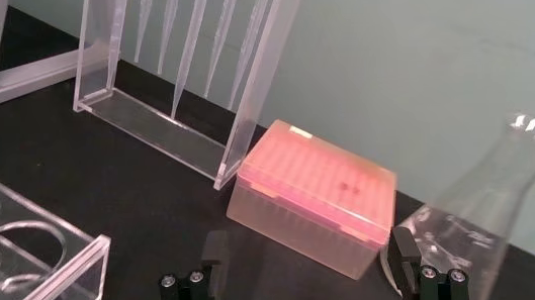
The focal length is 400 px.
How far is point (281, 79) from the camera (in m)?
0.741
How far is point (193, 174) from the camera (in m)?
0.337
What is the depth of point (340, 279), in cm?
29.3
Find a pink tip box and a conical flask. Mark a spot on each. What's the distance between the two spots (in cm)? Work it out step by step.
Pink tip box: pixel (306, 193), depth ≈ 27.8 cm
Conical flask: pixel (462, 230), depth ≈ 26.8 cm
Gap in the image plane ≈ 10.7 cm
Depth gap = 27.8 − 26.8 = 1.0 cm
Total distance = √(gap in the image plane² + depth gap²) = √(10.7² + 1.0²) = 10.7 cm
